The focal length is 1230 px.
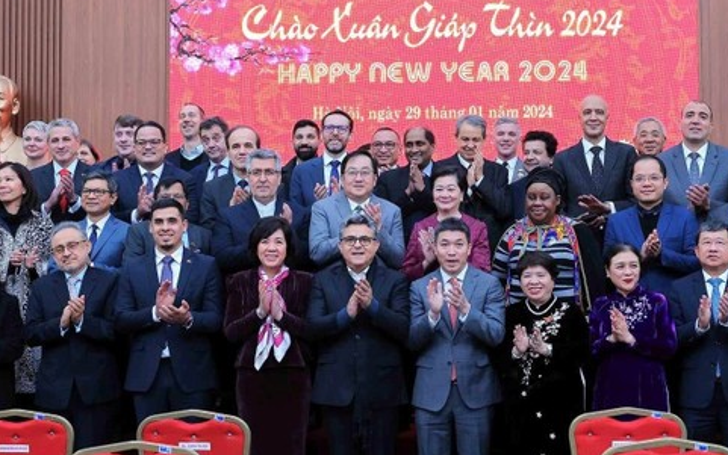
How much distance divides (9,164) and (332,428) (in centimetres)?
216

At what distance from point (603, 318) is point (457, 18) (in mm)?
4590

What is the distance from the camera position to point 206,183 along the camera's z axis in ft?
22.0

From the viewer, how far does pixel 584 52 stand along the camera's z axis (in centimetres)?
947

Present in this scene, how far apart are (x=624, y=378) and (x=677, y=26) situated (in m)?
4.76

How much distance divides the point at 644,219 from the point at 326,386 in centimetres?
177

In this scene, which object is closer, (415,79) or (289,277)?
(289,277)

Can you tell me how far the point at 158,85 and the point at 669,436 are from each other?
6368 mm

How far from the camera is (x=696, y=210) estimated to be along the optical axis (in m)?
6.28

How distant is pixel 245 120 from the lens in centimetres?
969

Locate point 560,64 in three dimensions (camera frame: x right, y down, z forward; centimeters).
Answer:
(152, -127, 948)

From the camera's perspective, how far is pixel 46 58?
9963mm

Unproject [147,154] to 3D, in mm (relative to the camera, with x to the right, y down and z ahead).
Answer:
(-1195, -402, 6851)

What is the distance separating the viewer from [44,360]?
579 centimetres

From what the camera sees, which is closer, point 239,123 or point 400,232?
point 400,232

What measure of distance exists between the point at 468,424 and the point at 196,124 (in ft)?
10.8

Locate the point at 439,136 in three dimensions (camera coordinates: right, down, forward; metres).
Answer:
(0.59, -0.71, 9.57)

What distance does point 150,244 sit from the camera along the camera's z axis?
607 cm

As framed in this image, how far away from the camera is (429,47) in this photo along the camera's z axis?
961 cm

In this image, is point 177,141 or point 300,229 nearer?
point 300,229

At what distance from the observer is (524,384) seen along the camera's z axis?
5.58 m
